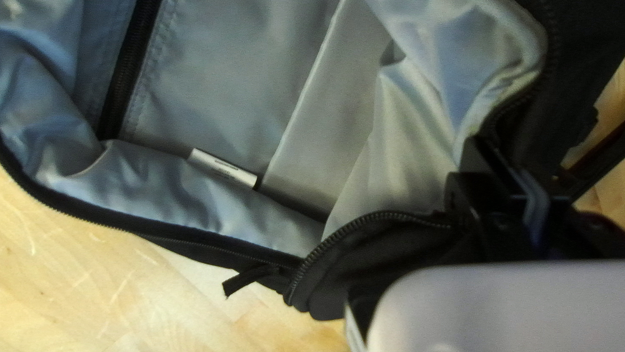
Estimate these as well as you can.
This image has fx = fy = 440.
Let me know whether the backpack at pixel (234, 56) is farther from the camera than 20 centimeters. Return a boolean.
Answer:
true
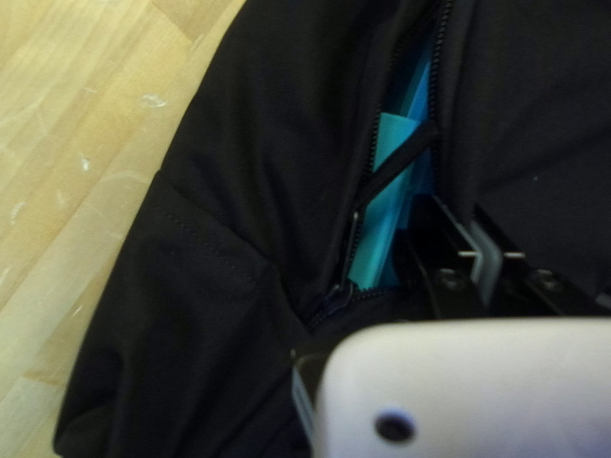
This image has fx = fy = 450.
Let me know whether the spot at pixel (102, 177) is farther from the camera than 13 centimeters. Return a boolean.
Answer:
true
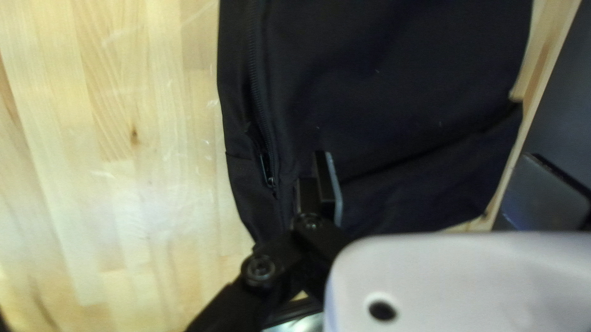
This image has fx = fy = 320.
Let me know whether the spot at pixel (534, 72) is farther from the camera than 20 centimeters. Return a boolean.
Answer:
true
